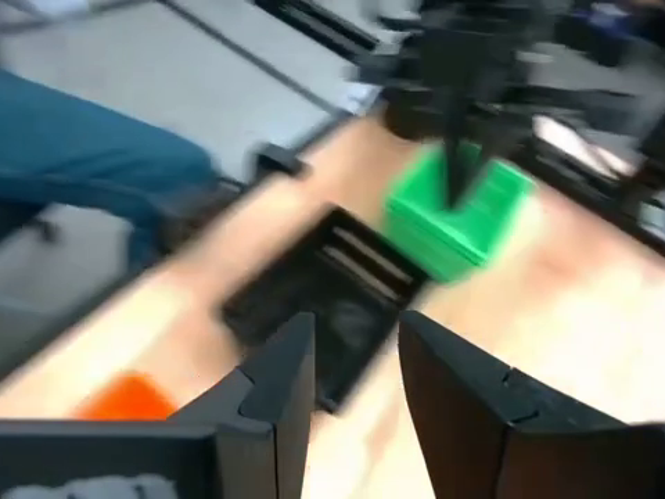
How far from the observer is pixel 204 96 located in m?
1.789

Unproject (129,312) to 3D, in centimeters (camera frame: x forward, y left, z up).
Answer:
(34.5, 16.0, -5.0)

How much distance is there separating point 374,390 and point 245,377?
1.036 ft

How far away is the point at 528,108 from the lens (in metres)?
0.283

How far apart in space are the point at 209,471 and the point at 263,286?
336mm

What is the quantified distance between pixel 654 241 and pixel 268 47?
1.980 meters

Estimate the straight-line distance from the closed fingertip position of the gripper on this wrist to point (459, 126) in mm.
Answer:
235

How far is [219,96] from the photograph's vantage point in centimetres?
181.8

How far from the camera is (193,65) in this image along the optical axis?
6.221 feet

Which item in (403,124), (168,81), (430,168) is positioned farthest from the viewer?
(168,81)

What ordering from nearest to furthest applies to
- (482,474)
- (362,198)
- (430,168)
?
1. (482,474)
2. (430,168)
3. (362,198)

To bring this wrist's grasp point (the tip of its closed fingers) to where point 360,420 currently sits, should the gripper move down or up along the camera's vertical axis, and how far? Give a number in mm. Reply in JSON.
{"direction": "down", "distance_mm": 114}

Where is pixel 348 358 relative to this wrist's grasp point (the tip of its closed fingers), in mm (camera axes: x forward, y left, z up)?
(265, -7, -71)

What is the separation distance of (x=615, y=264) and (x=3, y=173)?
84.6cm

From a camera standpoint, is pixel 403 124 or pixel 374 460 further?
pixel 403 124

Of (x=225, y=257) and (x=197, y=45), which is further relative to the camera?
(x=197, y=45)

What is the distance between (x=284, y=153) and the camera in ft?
1.653

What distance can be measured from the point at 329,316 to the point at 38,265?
1.127 meters

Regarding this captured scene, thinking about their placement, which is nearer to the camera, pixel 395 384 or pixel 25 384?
pixel 25 384

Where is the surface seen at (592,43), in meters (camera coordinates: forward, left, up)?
(3.200, -1.809, 1.436)

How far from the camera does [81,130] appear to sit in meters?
0.669

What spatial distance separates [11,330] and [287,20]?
38.13 inches

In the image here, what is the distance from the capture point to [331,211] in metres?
0.400

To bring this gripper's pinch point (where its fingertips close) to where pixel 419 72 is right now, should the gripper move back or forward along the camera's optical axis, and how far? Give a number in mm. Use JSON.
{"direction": "forward", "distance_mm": 186}

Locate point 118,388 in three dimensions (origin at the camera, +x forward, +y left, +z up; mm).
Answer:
(247, 121, -79)

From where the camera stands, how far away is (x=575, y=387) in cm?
42.9

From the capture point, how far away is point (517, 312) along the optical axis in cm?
46.7
